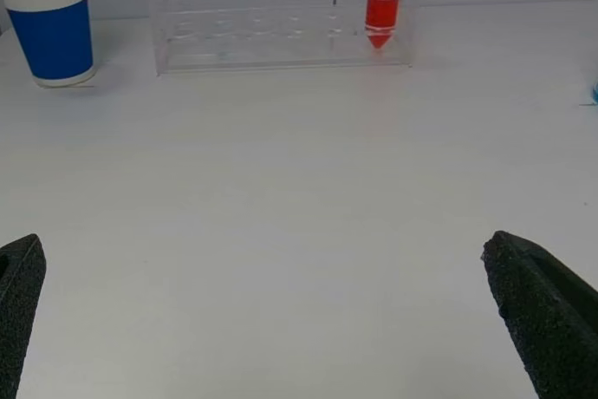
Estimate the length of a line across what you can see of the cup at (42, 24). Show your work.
Actual span: about 6.6 cm
Endpoints: (14, 27), (89, 20)
Apparent span = sqrt((89 - 14)^2 + (27 - 20)^2) = 75 px
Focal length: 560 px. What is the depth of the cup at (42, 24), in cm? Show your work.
Depth = focal length * actual span / apparent span = 560 * 6.6 / 75 = 49.3 cm
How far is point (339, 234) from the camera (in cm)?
33.6
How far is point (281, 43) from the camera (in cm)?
53.8
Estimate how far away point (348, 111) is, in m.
0.456
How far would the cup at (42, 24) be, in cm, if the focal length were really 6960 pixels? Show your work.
Depth = focal length * actual span / apparent span = 6960 * 6.6 / 75 = 612.5 cm
